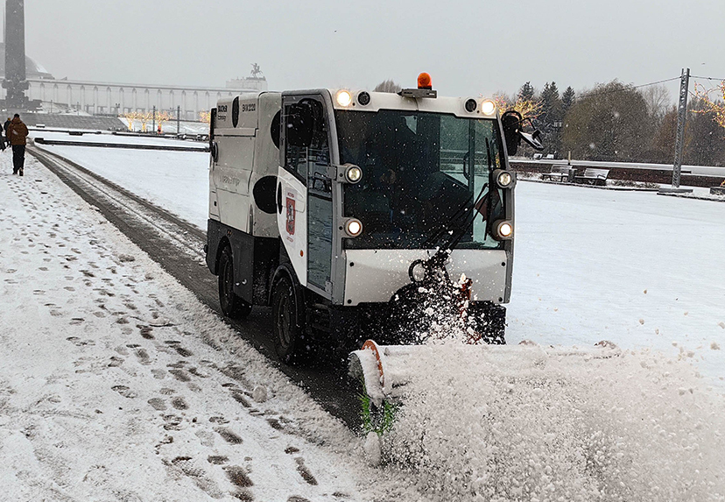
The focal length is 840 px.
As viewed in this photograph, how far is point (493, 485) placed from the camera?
168 inches

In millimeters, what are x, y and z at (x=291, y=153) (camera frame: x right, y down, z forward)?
(-588, -798, 6937)

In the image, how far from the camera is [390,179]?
6.26m

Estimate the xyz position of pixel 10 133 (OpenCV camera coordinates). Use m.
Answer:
(-10.58, -3.51, 25.39)

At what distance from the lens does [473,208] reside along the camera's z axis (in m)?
6.34

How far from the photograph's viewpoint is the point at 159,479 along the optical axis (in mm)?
4545

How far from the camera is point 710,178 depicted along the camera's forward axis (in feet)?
159

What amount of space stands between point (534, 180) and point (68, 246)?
33.4 meters

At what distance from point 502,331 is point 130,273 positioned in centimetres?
601

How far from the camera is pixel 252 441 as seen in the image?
520 cm

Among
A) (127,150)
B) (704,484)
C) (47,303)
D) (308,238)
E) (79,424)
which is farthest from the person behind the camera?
(127,150)

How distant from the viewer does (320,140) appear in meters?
6.36

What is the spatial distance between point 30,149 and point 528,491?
46994mm

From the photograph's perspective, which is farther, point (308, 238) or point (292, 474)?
point (308, 238)

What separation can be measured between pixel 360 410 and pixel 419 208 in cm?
156

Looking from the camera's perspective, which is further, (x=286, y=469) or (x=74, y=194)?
(x=74, y=194)

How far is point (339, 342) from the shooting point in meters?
6.22

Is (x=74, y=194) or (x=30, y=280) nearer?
(x=30, y=280)

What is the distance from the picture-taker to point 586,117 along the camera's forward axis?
80195mm

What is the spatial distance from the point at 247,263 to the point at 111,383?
6.66ft

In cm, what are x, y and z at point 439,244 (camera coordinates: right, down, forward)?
(58, -4, 623)

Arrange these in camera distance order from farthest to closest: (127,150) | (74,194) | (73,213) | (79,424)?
(127,150), (74,194), (73,213), (79,424)

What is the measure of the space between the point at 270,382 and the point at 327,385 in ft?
1.43
